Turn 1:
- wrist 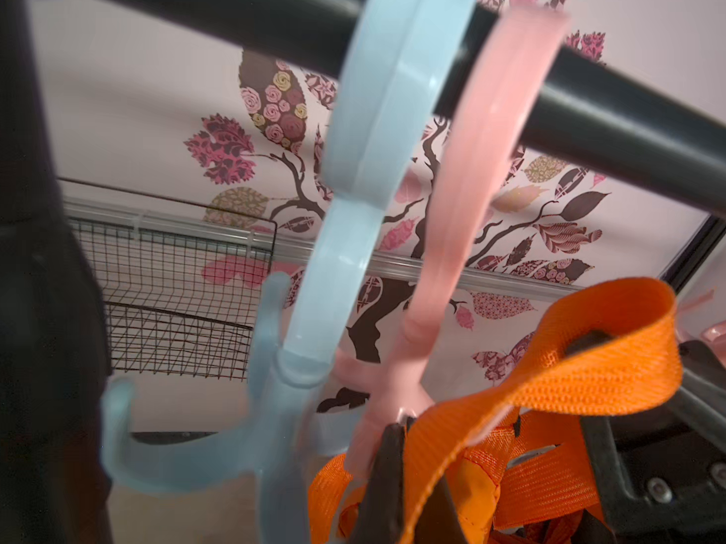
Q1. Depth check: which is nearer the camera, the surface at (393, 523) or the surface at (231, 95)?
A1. surface at (393, 523)

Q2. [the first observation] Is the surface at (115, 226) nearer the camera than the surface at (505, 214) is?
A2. yes

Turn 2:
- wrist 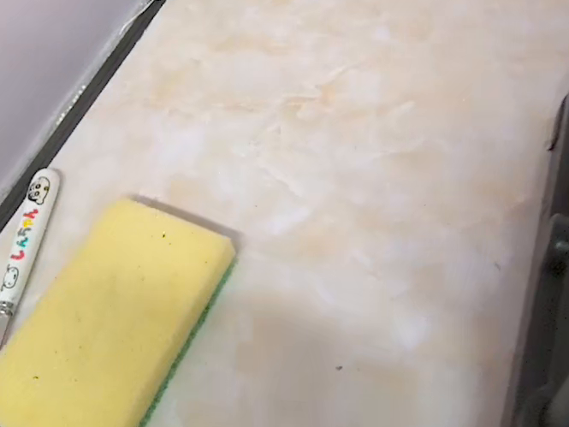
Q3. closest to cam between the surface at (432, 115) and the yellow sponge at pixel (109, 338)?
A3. yellow sponge at pixel (109, 338)

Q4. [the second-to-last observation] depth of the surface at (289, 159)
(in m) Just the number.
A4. 0.457

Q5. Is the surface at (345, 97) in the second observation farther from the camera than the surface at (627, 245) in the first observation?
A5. no

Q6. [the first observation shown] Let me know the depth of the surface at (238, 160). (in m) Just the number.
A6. 0.450

